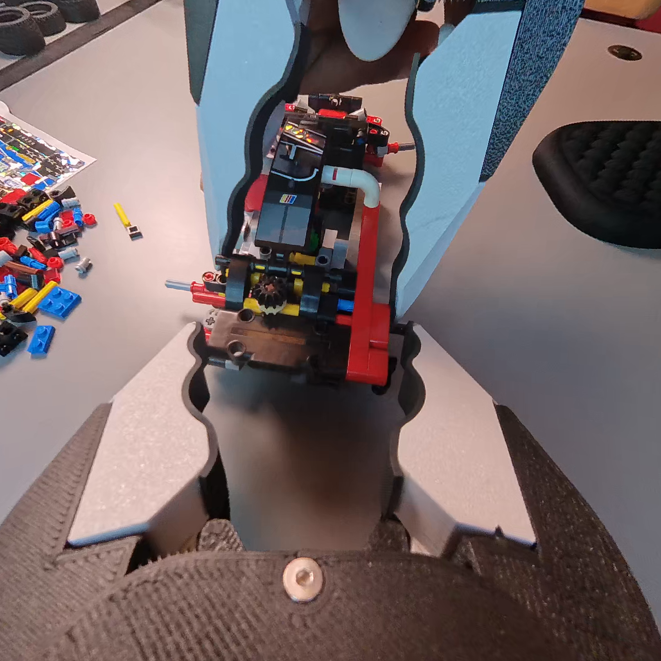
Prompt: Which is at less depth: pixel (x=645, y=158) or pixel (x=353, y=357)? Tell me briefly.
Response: Going with pixel (x=353, y=357).

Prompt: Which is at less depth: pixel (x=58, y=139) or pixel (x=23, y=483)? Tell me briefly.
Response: Going with pixel (x=23, y=483).

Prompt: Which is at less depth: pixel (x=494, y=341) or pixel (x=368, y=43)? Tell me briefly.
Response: Going with pixel (x=368, y=43).

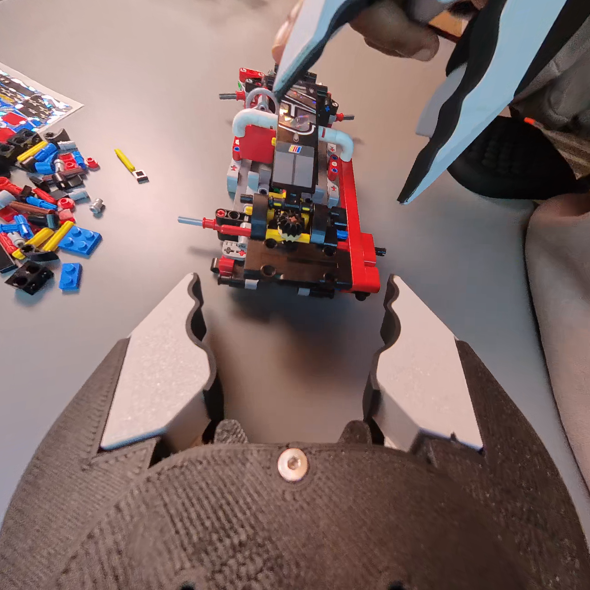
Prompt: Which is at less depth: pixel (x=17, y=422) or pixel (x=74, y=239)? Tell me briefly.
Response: Going with pixel (x=17, y=422).

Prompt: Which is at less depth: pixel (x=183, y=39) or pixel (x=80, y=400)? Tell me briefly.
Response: Going with pixel (x=80, y=400).

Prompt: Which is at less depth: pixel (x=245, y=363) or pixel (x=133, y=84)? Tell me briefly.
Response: Going with pixel (x=245, y=363).

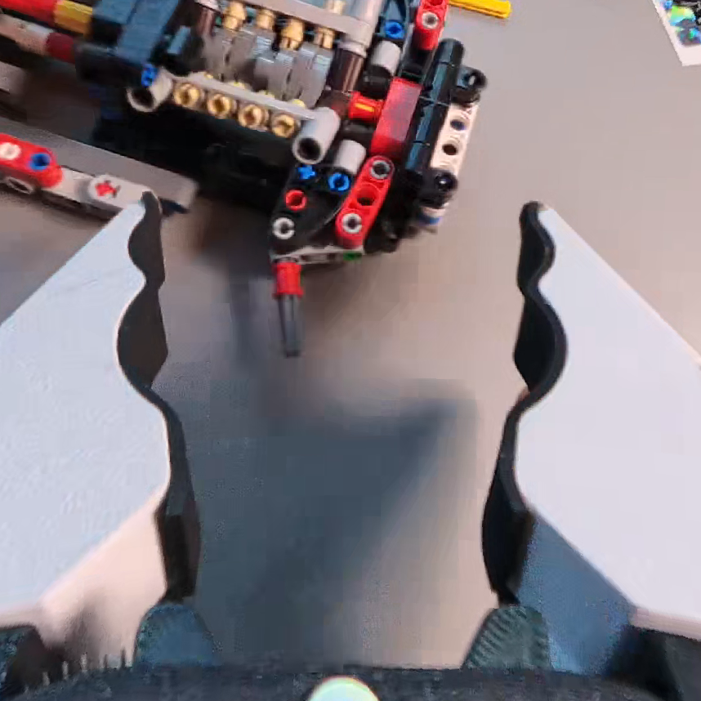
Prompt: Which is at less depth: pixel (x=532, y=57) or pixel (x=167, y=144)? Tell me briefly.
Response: Going with pixel (x=167, y=144).

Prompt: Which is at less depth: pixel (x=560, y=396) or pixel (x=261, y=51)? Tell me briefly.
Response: Going with pixel (x=560, y=396).

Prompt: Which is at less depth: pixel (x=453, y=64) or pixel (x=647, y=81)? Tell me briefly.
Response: Going with pixel (x=453, y=64).

